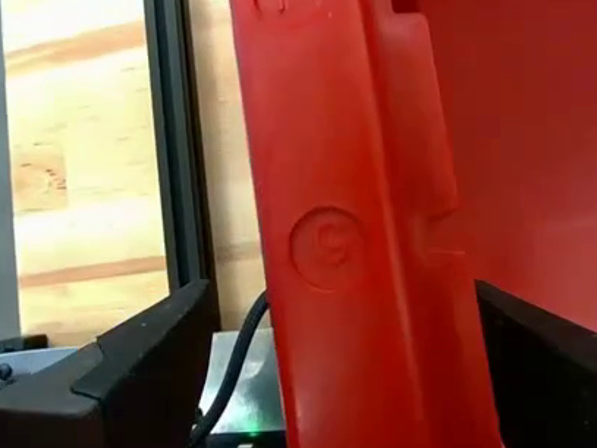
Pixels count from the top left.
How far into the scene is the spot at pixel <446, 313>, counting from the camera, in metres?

Roughly 0.069 m from the viewpoint.

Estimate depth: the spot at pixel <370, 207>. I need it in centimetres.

Maybe 6.4 cm.

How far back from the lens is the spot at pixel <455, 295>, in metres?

The spot at pixel <455, 295> sits about 0.070 m away.

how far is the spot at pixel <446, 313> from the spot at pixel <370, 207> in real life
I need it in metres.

Around 0.020 m.

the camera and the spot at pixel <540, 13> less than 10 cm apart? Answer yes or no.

no

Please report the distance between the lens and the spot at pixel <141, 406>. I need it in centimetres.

Looks like 6.8 cm.

